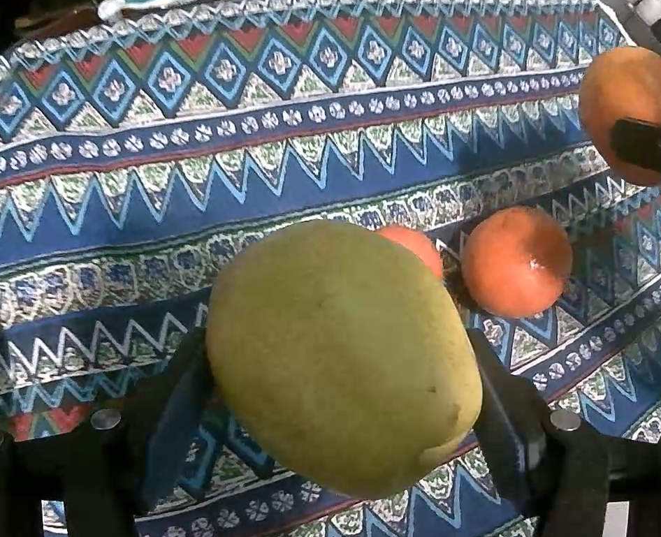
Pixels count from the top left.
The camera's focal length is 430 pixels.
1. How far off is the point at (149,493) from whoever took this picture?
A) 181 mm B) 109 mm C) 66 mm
C
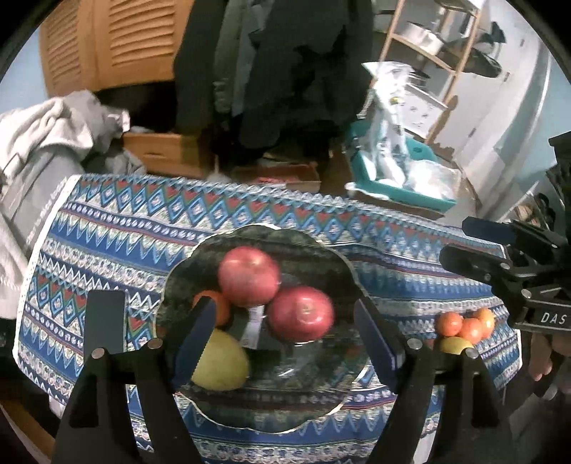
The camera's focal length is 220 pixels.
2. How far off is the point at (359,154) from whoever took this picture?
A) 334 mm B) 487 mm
B
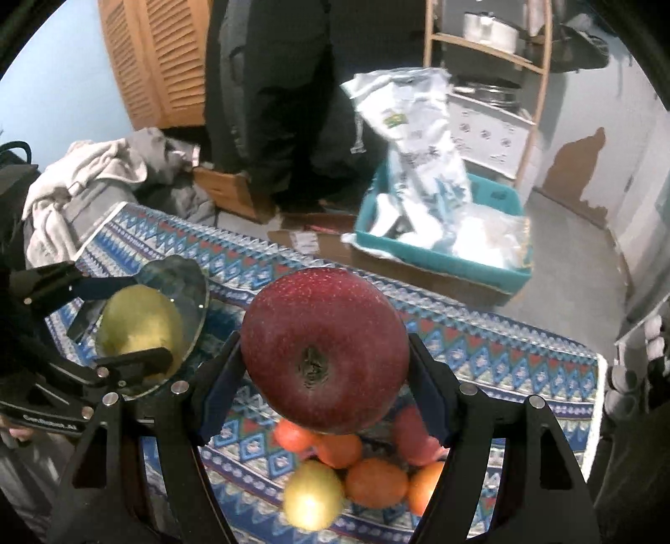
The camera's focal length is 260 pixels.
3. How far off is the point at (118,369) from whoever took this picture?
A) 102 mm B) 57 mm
A
